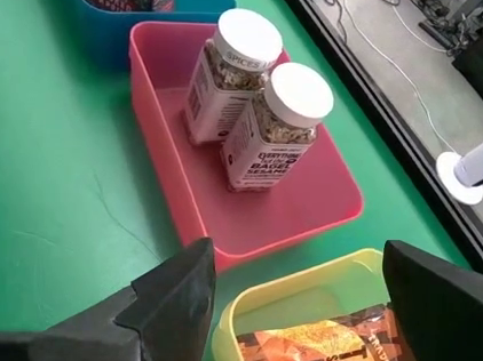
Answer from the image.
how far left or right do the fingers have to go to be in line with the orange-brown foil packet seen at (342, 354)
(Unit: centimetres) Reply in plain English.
Compared with the fingertips, the orange-brown foil packet seen at (342, 354) sits off to the side by 3.7 centimetres to the right.
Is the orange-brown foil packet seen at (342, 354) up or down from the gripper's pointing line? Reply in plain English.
For pointing at the orange-brown foil packet seen at (342, 354), the required vertical shift in the tool frame is down.
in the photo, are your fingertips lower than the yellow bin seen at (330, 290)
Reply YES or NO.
NO.
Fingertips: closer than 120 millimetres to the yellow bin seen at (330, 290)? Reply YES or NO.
NO
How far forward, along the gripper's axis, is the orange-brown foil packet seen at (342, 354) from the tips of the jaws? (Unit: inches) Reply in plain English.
Moving straight along its axis, the tool tip reaches the level of the orange-brown foil packet seen at (342, 354) after 3.7 inches.
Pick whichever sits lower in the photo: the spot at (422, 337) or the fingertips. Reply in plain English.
The spot at (422, 337) is lower in the photo.
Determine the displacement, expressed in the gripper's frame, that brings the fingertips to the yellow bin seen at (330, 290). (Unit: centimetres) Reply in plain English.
Measured from the fingertips in the gripper's own frame, the yellow bin seen at (330, 290) lies 3.7 centimetres to the right, 12.1 centimetres down and 15.1 centimetres forward.
